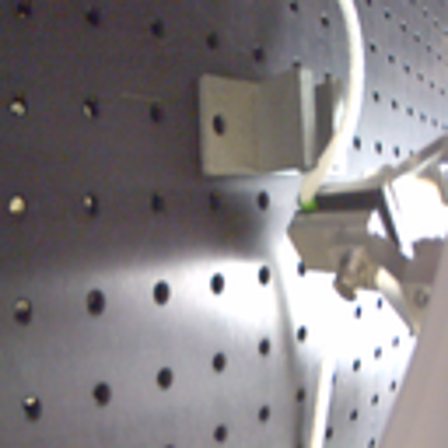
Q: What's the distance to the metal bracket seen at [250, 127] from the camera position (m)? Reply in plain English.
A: Along the camera's viewing axis, the metal bracket seen at [250, 127] is 0.15 m out.
